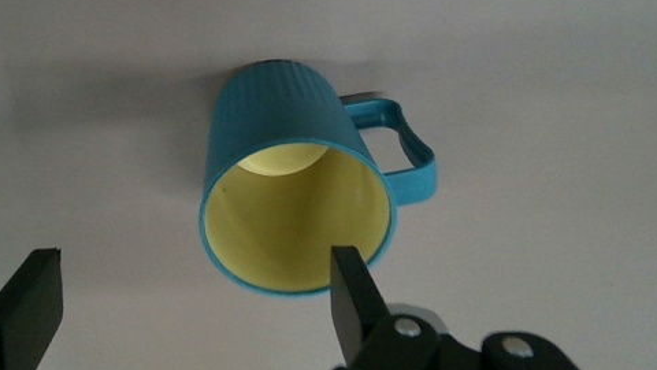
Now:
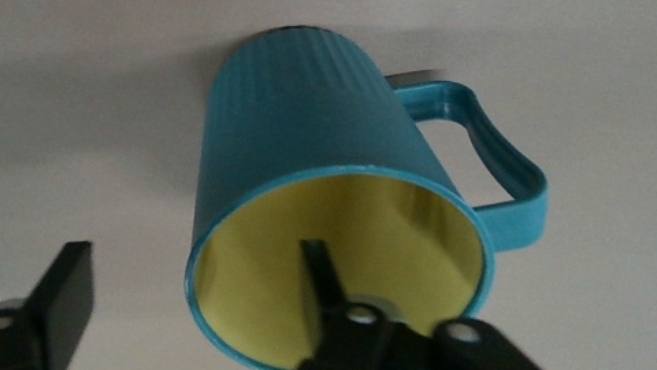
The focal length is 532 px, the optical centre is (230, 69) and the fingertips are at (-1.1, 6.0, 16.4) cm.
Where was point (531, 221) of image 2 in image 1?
[422, 181]
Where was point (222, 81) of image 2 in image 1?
[222, 101]
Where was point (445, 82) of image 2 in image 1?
[382, 99]
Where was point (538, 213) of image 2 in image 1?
[430, 176]
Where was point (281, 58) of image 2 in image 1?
[263, 81]
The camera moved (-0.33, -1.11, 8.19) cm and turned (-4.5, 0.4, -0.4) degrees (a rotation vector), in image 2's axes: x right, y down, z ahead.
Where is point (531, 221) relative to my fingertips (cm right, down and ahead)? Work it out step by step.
In image 1: (422, 181)
Lens distortion: small
Without the rotation = (422, 181) rotated by (4.5, -0.4, 0.4) degrees = (415, 139)
Disparity in x = 415 − 531 = -116 px
Pixels from centre = 415 − 230 = 185 px
Depth = (focal length × move right − pixels from centre × move ahead) ÷ disparity = (532 × (-0.33) − 185 × 8.19) ÷ (-116) = (-175.56 − 1515.15) ÷ (-116) = -1690.71 ÷ (-116) = 14.6 cm
Right of the camera = (x − centre x) × depth ÷ focal length = (531 − 230) × 14.6 ÷ 532 = 8.3 cm
Down from the camera = (y − centre y) × depth ÷ focal length = (221 − 69) × 14.6 ÷ 532 = 4.2 cm
Offset = (right, down, depth) − fingertips = (8.3, 4.2, 14.6) − (-1.1, 6.0, 16.4) = (9.4, -1.8, -1.8) cm
Between the fingers? no
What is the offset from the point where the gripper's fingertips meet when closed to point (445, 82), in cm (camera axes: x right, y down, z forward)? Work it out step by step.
In image 1: (382, 99)
Lens distortion: small
Without the rotation = (382, 99) rotated by (4.5, -0.4, 0.4) degrees = (378, 58)
Disparity in x = 378 − 445 = -67 px
Pixels from centre = 378 − 230 = 148 px
Depth = (focal length × move right − pixels from centre × move ahead) ÷ disparity = (532 × (-0.33) − 148 × 8.19) ÷ (-67) = (-175.56 − 1212.12) ÷ (-67) = -1387.68 ÷ (-67) = 20.7 cm
Right of the camera = (x − centre x) × depth ÷ focal length = (445 − 230) × 20.7 ÷ 532 = 8.4 cm
Down from the camera = (y − centre y) × depth ÷ focal length = (82 − 69) × 20.7 ÷ 532 = 0.5 cm
Offset = (right, down, depth) − fingertips = (8.4, 0.5, 20.7) − (-1.1, 6.0, 16.4) = (9.5, -5.5, 4.3) cm
Between the fingers? no
